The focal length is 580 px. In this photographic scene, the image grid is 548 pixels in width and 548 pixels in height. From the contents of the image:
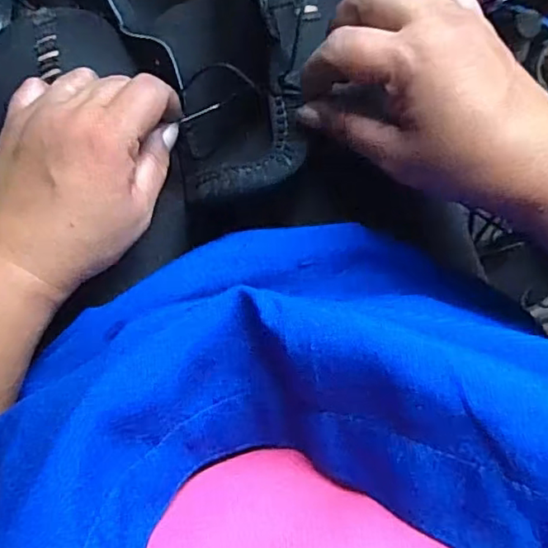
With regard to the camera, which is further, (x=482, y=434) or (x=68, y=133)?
(x=68, y=133)

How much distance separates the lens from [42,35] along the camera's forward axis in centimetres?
31.8

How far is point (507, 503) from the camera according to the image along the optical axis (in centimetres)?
15.4

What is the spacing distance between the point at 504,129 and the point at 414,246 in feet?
0.305

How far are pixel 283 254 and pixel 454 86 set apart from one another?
117mm

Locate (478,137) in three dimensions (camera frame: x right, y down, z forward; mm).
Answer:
(86, -59, 256)

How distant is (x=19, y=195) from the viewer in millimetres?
269

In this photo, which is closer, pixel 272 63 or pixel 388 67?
pixel 388 67

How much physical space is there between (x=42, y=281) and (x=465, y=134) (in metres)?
0.200

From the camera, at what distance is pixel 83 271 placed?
27.6 cm

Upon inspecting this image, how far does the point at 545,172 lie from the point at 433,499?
6.15 inches

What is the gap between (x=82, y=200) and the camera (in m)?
0.263

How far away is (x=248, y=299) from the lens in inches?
7.07

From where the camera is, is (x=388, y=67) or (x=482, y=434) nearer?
(x=482, y=434)

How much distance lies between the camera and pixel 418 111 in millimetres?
255

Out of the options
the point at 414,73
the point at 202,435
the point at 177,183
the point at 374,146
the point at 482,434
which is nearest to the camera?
the point at 482,434

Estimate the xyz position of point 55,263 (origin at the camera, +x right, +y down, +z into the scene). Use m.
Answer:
(-0.104, -0.005, 0.265)

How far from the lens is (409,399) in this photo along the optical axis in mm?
163

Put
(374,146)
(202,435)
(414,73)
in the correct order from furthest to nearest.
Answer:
(374,146) → (414,73) → (202,435)

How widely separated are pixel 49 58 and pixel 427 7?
0.202 meters

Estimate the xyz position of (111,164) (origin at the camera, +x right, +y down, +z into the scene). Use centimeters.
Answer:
(-7.7, -5.2, 26.5)

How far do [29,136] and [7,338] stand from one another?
0.098 meters

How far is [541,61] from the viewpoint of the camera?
697mm
